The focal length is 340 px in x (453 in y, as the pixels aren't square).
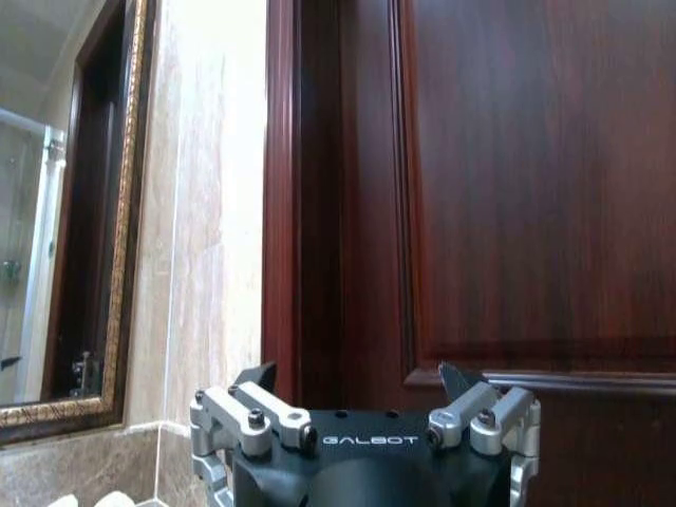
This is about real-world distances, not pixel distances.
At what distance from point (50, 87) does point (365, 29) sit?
7.778 feet

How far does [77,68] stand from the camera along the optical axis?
165.8cm

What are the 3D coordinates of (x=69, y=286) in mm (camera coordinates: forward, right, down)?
(1499, -1223, 102)

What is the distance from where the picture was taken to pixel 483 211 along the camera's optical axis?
47.0 centimetres

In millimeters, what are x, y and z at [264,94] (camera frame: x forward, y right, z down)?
(618, -144, -220)

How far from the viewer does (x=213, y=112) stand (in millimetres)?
793

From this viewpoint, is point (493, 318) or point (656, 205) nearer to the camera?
point (656, 205)

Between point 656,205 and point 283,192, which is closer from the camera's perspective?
point 656,205

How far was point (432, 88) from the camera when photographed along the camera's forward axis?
21.36 inches

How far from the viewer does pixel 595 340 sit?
1.230 feet

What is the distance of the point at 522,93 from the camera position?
0.45 metres

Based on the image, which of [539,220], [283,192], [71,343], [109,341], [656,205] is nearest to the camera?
[656,205]

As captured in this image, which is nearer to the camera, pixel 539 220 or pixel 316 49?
pixel 539 220

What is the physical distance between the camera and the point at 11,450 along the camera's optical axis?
575 mm

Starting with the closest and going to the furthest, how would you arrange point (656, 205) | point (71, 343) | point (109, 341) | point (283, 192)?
point (656, 205)
point (283, 192)
point (109, 341)
point (71, 343)

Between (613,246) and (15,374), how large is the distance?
1.92 m

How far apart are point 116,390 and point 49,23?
1.84 m

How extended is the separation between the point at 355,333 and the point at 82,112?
69.45 inches

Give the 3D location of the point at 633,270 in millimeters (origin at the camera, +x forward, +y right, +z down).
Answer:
(360, 304, 12)

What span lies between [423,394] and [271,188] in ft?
1.13

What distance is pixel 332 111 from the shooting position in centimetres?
64.6

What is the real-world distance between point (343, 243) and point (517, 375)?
0.32m

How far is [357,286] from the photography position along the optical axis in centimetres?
59.2
